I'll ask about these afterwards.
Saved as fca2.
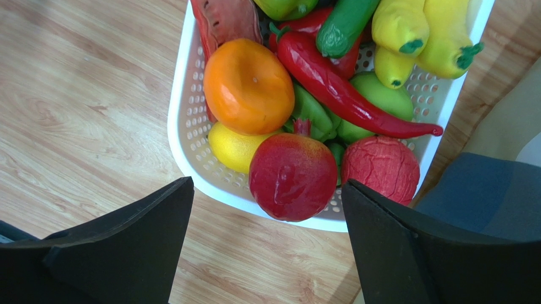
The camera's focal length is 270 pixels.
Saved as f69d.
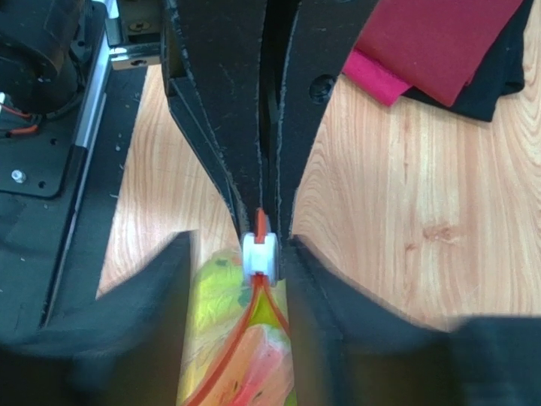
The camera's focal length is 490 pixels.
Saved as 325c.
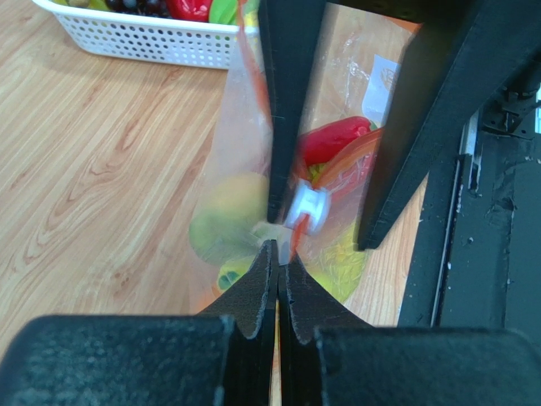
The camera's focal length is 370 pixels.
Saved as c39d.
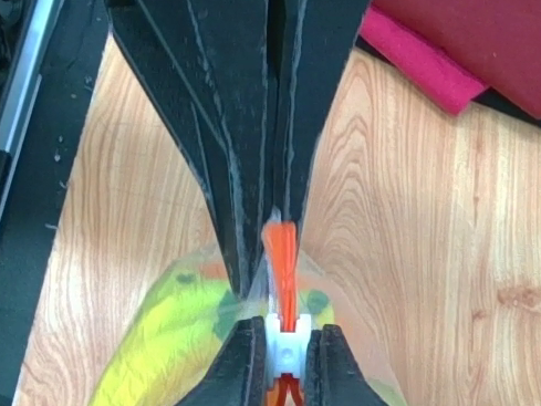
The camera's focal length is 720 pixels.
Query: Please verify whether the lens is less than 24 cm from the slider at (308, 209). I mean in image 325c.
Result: yep
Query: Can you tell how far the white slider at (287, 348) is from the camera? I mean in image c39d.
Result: The white slider at (287, 348) appears at a camera distance of 13.7 cm.
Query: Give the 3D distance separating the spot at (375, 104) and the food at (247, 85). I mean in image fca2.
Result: A straight line from the spot at (375, 104) to the food at (247, 85) would be 11.4 cm long.
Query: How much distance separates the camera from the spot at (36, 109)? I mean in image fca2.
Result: The camera sees the spot at (36, 109) at a depth of 33.7 cm.
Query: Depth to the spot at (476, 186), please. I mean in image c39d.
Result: From the lens, the spot at (476, 186) is about 46.2 cm away.
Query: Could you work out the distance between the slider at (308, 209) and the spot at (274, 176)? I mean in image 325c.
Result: A straight line from the slider at (308, 209) to the spot at (274, 176) would be 1.7 cm long.
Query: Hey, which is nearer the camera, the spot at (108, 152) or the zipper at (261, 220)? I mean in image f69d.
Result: From the camera's viewpoint, the closer of the spot at (108, 152) and the zipper at (261, 220) is the zipper at (261, 220).
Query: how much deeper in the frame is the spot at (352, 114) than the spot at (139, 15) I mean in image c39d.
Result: Measured from the camera, the spot at (352, 114) sits behind the spot at (139, 15) by 29.7 cm.
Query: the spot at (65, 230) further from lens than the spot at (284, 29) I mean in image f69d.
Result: yep
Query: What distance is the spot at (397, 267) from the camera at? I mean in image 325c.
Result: The estimated depth of the spot at (397, 267) from the camera is 38.4 cm.
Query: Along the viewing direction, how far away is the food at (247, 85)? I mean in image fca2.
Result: Measured from the camera, the food at (247, 85) is 21.9 cm away.
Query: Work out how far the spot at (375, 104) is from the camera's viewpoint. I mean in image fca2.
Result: The distance from the camera to the spot at (375, 104) is 24.1 cm.
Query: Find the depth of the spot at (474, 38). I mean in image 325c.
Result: The spot at (474, 38) has a depth from the camera of 7.6 cm.
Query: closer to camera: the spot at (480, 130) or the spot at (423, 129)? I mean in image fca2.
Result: Of the two, the spot at (480, 130) and the spot at (423, 129), the one nearest the camera is the spot at (423, 129).
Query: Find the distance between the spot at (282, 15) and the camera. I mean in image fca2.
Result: Relative to the camera, the spot at (282, 15) sits at a depth of 21.0 cm.
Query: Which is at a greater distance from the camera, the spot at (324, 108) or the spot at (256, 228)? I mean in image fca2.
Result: Out of the spot at (324, 108) and the spot at (256, 228), the one further from the camera is the spot at (256, 228).
